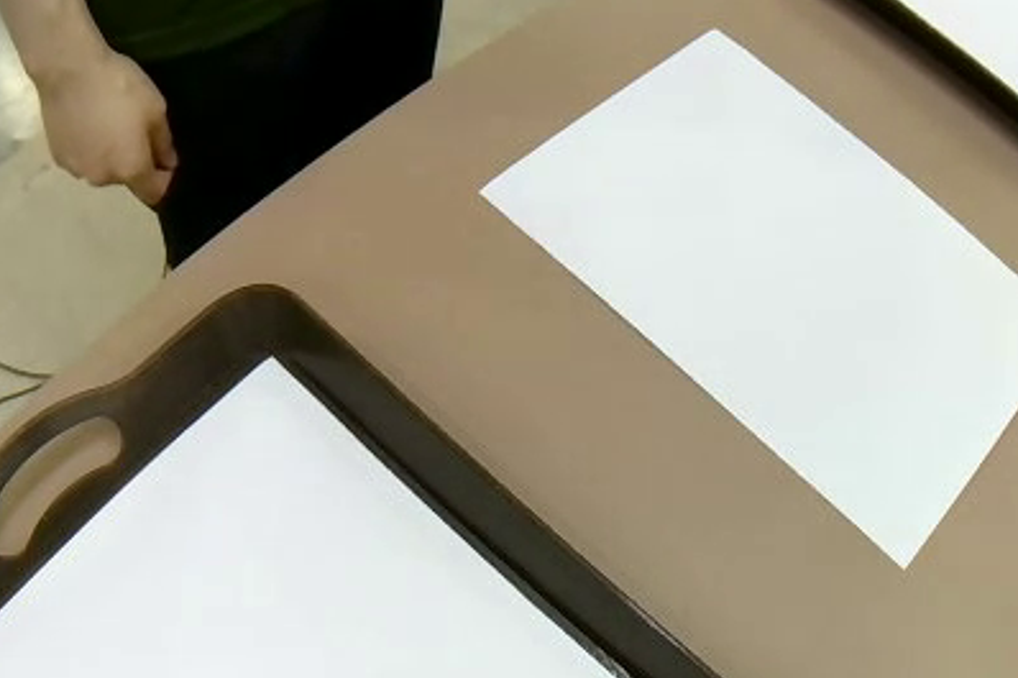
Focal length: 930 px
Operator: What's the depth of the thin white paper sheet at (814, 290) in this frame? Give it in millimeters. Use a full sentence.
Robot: The thin white paper sheet at (814, 290) lies at roughly 500 mm from the camera.
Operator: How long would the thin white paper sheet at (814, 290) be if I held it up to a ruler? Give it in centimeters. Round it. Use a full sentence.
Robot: A ruler laid along the thin white paper sheet at (814, 290) would read about 30 cm.
